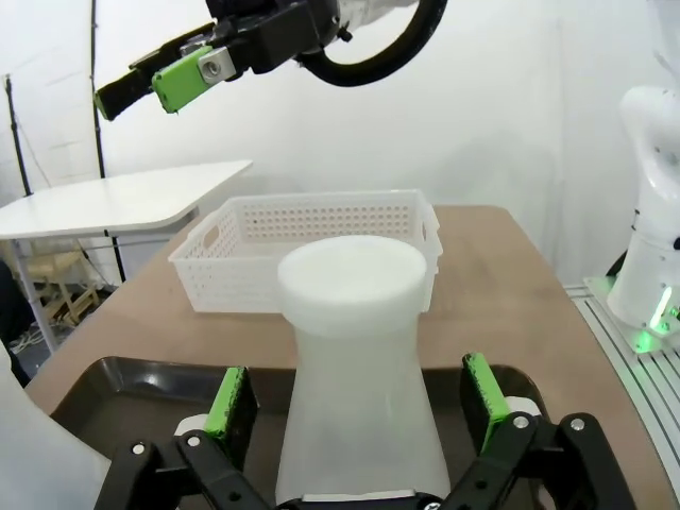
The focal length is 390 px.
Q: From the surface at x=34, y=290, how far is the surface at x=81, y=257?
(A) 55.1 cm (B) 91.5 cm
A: (B)
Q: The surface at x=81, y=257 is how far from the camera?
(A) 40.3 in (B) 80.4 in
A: (B)
